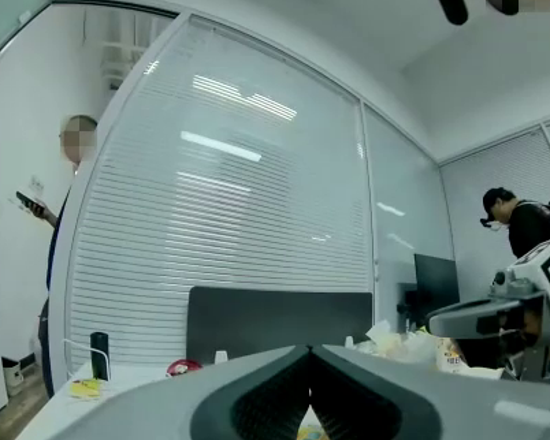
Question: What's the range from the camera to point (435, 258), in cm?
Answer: 105.2 cm

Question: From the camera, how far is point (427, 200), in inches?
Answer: 59.3 in

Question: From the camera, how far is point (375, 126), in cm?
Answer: 139.6 cm

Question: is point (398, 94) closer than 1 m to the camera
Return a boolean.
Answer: False

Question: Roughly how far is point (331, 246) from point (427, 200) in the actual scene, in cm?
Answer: 125.4 cm

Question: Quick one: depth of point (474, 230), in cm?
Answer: 140.4 cm

